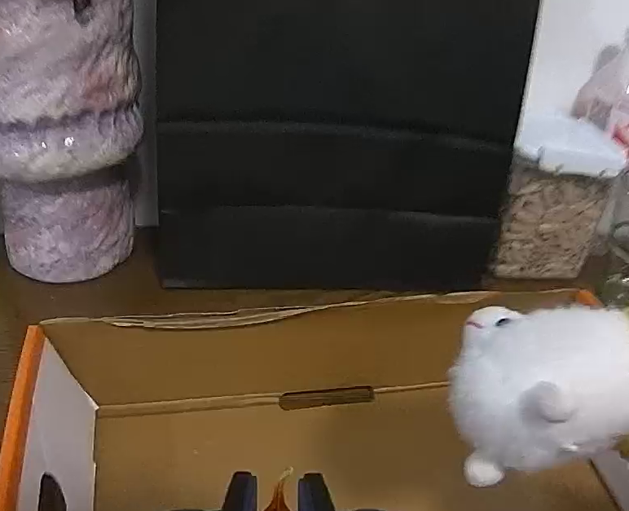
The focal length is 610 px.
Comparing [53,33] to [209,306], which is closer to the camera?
[53,33]

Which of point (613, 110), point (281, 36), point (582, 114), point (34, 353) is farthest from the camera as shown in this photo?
point (582, 114)

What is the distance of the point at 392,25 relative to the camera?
383 mm

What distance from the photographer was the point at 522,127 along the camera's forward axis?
47.6cm

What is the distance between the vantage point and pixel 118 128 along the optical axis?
0.41m

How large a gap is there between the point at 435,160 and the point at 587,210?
151mm

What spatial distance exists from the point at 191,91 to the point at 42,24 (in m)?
0.11

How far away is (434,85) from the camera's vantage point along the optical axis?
0.40 metres

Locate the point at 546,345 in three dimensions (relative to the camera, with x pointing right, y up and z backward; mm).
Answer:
(76, -28, -187)

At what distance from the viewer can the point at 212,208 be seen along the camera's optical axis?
43.2 cm

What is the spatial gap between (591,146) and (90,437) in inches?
16.86

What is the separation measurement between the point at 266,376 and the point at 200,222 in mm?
140

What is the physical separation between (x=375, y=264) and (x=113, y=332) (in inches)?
8.83

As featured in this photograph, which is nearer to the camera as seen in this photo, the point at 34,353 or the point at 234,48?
the point at 34,353

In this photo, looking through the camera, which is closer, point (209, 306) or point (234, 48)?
point (234, 48)

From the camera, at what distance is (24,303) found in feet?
1.39

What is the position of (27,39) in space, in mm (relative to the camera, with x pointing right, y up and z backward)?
(-177, 142, -339)

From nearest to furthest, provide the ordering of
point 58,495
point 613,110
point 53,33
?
point 58,495, point 53,33, point 613,110

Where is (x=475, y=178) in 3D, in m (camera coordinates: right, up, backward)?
(0.119, 0.059, -0.440)

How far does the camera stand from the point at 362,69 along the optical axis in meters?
0.40

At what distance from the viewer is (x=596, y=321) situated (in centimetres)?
19.4

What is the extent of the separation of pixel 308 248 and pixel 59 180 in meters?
0.19

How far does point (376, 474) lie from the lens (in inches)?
12.45
